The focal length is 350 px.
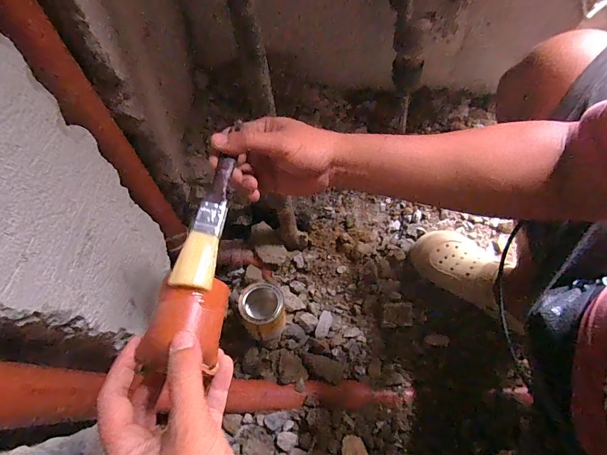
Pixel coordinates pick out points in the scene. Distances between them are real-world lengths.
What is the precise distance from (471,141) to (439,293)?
1.405 ft

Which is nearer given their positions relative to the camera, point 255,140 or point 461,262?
point 255,140

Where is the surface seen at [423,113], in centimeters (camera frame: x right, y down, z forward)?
(26.6, -25.5, 77.4)

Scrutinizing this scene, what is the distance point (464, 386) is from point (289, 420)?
1.101ft

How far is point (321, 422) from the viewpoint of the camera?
1.978 ft

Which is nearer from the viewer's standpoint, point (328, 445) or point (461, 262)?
point (328, 445)

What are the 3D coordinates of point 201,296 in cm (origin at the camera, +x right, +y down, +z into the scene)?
(-8.0, 5.4, 27.3)

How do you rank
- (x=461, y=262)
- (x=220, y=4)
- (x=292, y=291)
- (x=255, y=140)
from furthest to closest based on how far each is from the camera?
1. (x=292, y=291)
2. (x=461, y=262)
3. (x=220, y=4)
4. (x=255, y=140)

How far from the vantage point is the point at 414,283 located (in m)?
0.71

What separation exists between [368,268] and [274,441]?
36.8 centimetres

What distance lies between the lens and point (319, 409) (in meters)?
0.61

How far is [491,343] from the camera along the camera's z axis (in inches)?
26.79

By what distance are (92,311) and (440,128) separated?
735 millimetres

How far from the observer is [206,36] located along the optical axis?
62.8 cm

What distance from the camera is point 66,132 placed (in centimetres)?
33.1

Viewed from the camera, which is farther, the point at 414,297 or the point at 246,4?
the point at 414,297

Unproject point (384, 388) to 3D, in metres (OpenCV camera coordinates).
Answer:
(0.152, 0.302, 0.654)

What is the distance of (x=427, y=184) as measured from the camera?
369 millimetres

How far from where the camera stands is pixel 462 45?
67.8 cm

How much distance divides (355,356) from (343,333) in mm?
49

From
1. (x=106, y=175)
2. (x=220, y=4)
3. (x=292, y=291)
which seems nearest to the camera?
(x=106, y=175)

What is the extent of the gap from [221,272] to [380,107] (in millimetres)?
500

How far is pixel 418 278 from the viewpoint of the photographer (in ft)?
2.33
